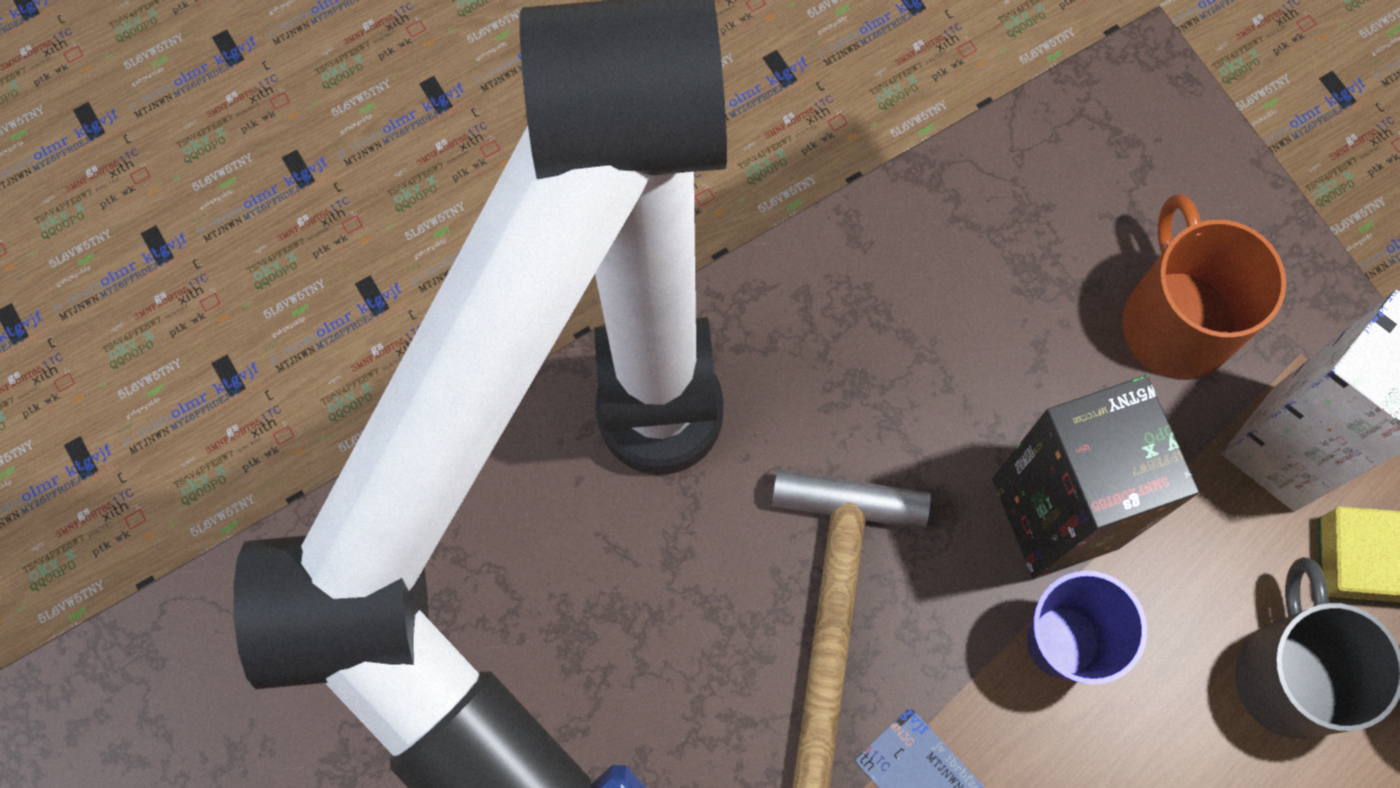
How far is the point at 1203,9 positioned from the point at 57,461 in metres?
1.541

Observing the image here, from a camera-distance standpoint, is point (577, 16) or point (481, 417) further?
point (481, 417)

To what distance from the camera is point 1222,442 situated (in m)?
1.161

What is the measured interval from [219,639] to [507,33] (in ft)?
3.712

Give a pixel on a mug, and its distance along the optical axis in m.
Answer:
(1208, 291), 1.188 m

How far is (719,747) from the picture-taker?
1104 millimetres

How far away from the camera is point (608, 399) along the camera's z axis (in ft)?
3.389

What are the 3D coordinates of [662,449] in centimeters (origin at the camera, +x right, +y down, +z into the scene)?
(-2.7, 3.9, 112.5)

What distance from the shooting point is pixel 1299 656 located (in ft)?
3.658

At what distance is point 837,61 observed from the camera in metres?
2.042

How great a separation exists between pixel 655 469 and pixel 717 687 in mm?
159

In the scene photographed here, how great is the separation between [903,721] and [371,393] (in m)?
1.006

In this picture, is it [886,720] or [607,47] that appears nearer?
[607,47]

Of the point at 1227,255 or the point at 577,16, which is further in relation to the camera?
the point at 1227,255

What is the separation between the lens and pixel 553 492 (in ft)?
3.783

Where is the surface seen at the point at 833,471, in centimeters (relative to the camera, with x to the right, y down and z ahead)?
(9.7, 5.6, 115.7)

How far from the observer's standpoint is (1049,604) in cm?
109.8

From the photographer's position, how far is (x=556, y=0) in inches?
81.39
